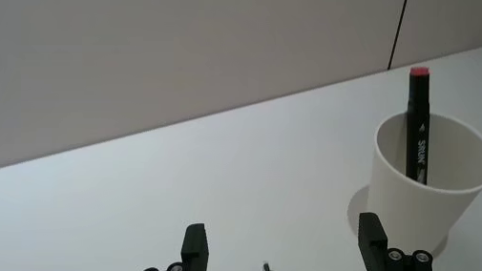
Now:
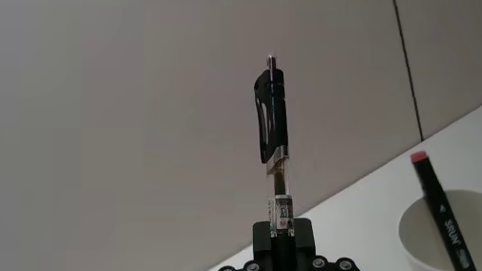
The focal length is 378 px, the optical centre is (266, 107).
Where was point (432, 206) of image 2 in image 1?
[410, 124]
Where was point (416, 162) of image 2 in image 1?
[415, 76]
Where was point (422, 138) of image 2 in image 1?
[389, 67]
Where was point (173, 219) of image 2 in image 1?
[125, 68]
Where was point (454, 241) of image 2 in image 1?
[420, 160]
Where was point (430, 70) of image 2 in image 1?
[425, 3]
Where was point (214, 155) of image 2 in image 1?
[190, 11]
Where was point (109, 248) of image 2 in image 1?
[44, 77]
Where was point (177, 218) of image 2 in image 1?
[129, 68]
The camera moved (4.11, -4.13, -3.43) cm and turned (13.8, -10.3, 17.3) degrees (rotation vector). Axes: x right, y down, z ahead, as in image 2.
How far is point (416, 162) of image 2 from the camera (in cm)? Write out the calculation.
Same point in image 1: (415, 76)
Lens distortion: small
Without the rotation = (415, 76) rotated by (-13.8, 10.3, -17.3) degrees = (495, 110)
Shift in x = 495 - 416 = 79 px
Pixels from centre = 495 - 266 = 229 px
Depth = (focal length * move right - pixels from centre * move ahead) / shift = (378 * 4.11 - 229 * (-3.43)) / 79 = (1553.58 - (-785.47)) / 79 = 2339.05 / 79 = 29.6 cm
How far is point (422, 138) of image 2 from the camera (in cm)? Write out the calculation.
Same point in image 1: (389, 67)
Lens distortion: small
Without the rotation = (389, 67) rotated by (-13.8, 10.3, -17.3) degrees = (462, 110)
Shift in x = 462 - 422 = 40 px
Pixels from centre = 462 - 266 = 196 px
Depth = (focal length * move right - pixels from centre * move ahead) / shift = (378 * 4.11 - 196 * (-3.43)) / 40 = (1553.58 - (-672.28)) / 40 = 2225.86 / 40 = 55.6 cm
